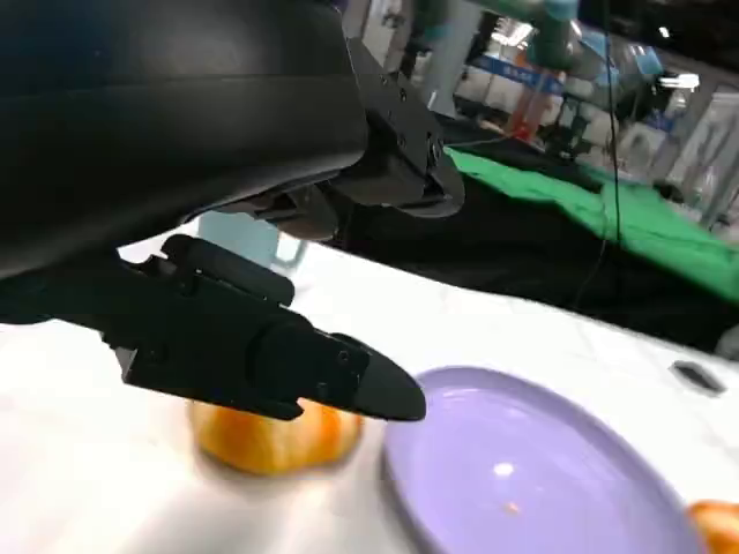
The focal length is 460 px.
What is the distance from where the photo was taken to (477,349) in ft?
1.486

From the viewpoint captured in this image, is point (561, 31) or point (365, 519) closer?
point (365, 519)

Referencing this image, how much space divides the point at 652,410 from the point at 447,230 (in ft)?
1.488

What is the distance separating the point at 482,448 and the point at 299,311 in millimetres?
196

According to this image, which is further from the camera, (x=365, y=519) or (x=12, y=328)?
(x=12, y=328)

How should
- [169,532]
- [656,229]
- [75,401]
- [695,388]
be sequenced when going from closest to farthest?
[169,532] < [75,401] < [695,388] < [656,229]

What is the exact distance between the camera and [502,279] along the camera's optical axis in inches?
33.32

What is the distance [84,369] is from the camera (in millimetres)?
278

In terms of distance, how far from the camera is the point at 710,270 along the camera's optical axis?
0.795 metres

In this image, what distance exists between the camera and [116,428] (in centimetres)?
24.9

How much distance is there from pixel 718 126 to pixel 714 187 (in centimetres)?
465.1

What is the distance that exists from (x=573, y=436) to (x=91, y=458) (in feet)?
1.035

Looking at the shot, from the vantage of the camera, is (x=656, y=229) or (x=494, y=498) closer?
(x=494, y=498)

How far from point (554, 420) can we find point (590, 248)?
1.834 ft

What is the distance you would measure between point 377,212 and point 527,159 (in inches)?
18.73

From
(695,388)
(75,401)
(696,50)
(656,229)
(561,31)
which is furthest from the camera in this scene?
(696,50)

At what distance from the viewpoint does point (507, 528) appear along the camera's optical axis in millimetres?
263

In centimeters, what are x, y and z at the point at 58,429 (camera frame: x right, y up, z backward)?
(-16.8, -8.0, -23.8)

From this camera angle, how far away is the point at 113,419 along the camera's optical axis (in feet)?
0.833

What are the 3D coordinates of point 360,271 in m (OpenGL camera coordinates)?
(-0.017, 0.008, -0.535)

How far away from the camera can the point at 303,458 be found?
254mm

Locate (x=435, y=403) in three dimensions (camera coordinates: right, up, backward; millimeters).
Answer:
(44, -92, -335)

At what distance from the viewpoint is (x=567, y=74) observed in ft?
3.651
